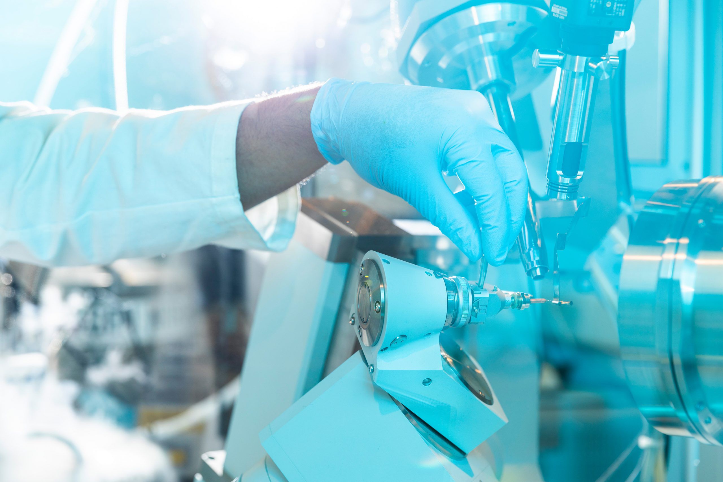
Find the depth of the blue latex glove at (428, 151). Answer in centimeters.
=> Its depth is about 37.0 cm.
Report the depth value at the chrome cylindrical component at (531, 221). Answer in centimeters.
=> It's 39.8 cm away.
The spot at pixel (401, 372) is less than 80 cm from camera, true?
=> yes
Determine whether the spot at pixel (477, 48) is positioned farther from the camera than the spot at pixel (149, 167).
=> no
Estimate, in the real 3D scene, the distance from the blue latex glove at (428, 151) to the chrome cylindrical component at (531, 221). Answer in centimeters.
=> It's about 8.6 cm.
